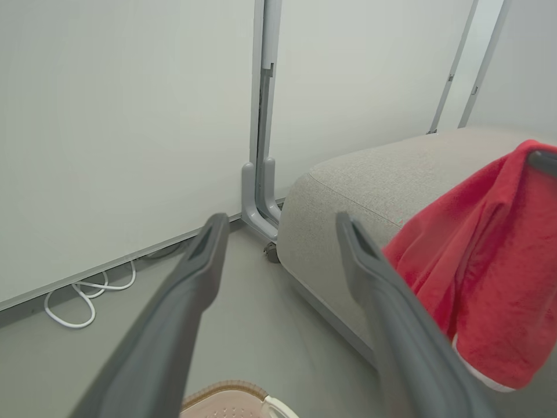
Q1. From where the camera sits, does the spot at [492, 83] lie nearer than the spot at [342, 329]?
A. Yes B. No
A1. B

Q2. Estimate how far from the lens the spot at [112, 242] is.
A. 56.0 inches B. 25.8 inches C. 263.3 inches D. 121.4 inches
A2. B

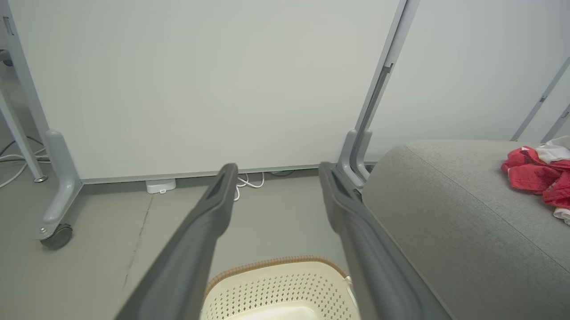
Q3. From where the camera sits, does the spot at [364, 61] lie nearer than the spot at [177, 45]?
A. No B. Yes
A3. A

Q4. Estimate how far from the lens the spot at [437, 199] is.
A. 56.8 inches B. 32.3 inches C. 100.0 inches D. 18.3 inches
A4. D

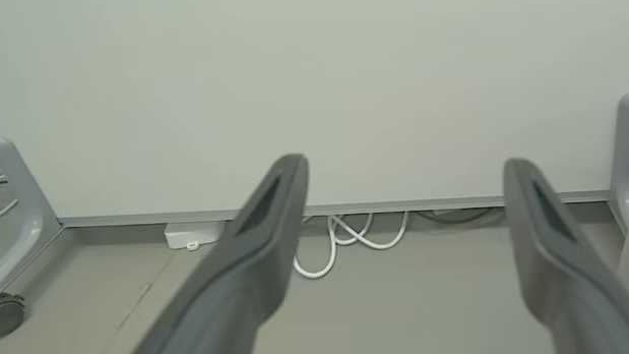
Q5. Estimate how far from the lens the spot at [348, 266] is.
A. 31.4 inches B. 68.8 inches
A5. A

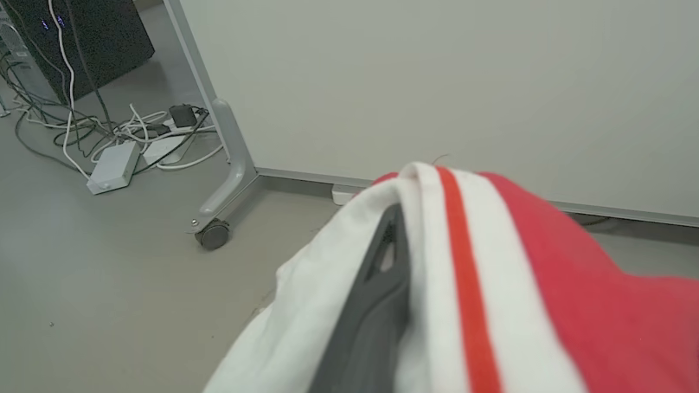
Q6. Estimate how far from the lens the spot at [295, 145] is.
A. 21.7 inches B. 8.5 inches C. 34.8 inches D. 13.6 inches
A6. C

